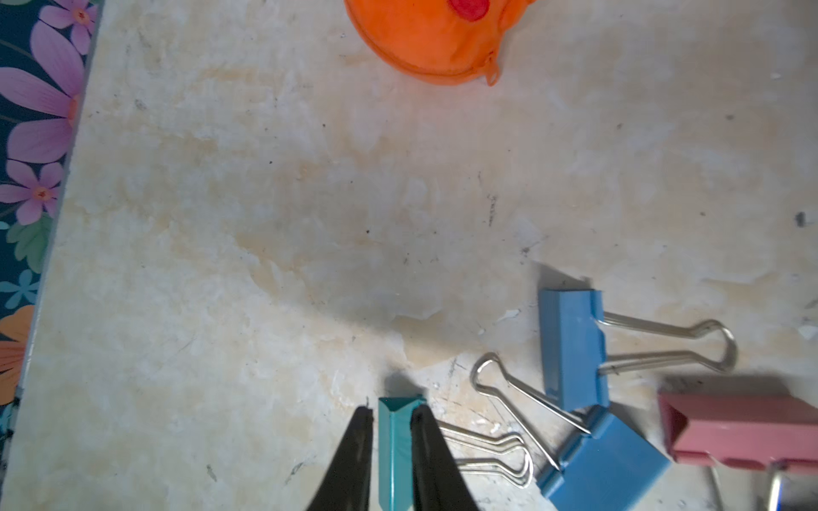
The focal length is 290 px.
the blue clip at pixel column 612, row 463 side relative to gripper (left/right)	Right.
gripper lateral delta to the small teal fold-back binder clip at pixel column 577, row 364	Right by 8.5 cm.
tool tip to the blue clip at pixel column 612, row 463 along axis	1.6 cm.
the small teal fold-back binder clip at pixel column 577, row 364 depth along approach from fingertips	3.6 cm.
